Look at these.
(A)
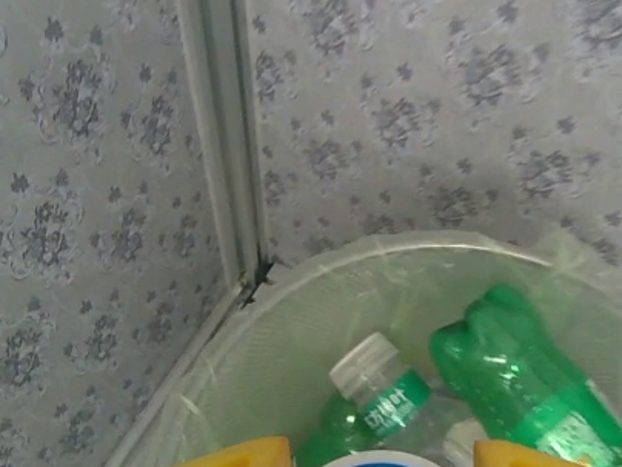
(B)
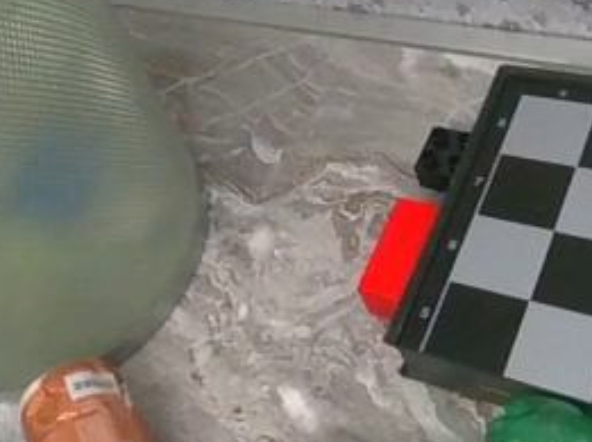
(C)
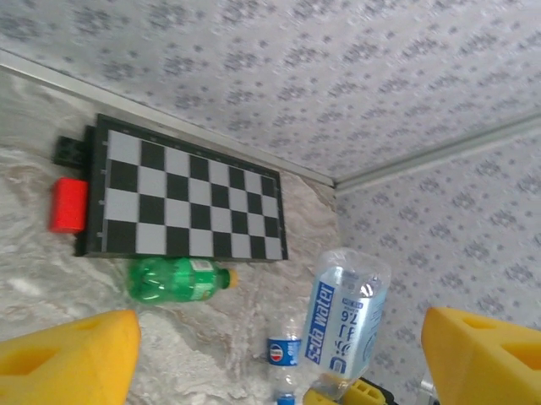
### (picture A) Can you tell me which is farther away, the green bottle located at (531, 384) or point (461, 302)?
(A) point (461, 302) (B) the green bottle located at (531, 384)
(A)

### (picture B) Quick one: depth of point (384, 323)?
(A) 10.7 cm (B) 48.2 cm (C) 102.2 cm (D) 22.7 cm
(B)

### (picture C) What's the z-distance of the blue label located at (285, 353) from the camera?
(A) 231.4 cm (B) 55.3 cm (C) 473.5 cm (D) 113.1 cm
(B)

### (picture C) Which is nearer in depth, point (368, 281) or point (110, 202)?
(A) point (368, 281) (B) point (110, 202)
(A)

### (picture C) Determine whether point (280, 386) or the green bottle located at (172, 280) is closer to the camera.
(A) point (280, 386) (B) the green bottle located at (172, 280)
(B)

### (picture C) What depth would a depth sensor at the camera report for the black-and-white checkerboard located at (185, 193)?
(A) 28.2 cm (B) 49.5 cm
(B)

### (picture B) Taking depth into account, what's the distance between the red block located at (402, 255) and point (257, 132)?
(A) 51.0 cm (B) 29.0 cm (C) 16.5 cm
(C)

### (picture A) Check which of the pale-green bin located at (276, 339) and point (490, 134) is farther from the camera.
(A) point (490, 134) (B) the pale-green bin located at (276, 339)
(A)

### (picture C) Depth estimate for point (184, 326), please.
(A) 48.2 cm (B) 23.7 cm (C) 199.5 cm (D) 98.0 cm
(A)

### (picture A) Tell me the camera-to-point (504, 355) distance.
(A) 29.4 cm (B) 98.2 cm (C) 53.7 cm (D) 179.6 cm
(A)

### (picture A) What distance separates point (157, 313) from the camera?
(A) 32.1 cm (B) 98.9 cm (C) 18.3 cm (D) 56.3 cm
(D)

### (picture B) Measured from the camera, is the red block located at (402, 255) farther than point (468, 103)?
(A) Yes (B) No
(B)

